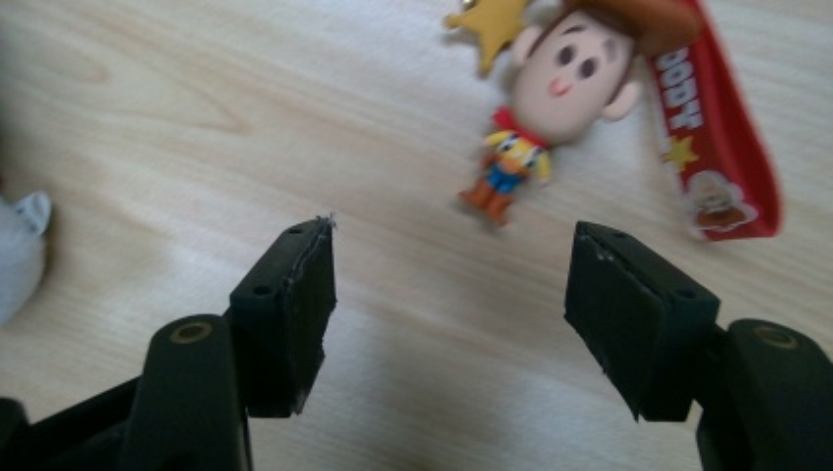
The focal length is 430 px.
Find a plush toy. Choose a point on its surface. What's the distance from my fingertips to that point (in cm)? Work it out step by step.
Where the fingertips would meet: pixel (449, 260), depth ≈ 11.2 cm
Plush toy: pixel (24, 216), depth ≈ 12.9 cm
Forward = object depth − fingertip depth = 12.9 − 11.2 = 1.7 cm
Right of the fingertips ≈ -12.8 cm
Down from the fingertips ≈ -1.2 cm
Total distance = √(forward² + right² + down²) = √(1.7² + (-12.8)² + (-1.2)²) = 13.0 cm
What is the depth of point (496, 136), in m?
0.120
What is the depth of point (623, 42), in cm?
10.4
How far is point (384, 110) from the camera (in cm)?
13.2
